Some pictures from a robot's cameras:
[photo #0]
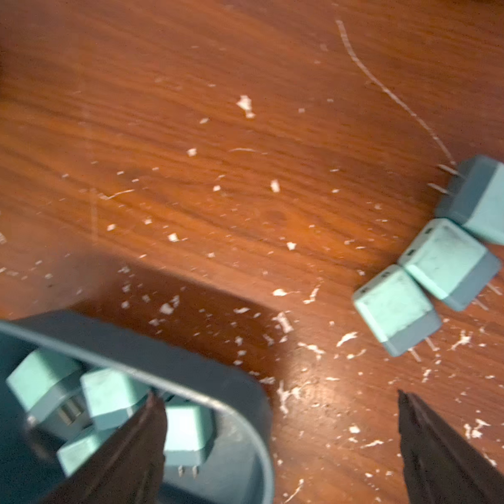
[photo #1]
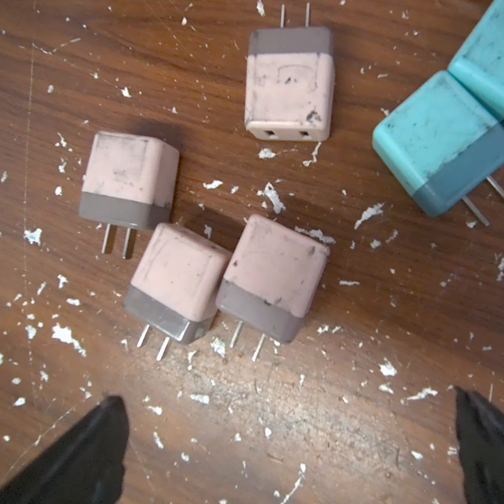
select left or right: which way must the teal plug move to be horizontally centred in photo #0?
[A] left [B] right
A
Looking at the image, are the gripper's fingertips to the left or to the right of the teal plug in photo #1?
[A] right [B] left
B
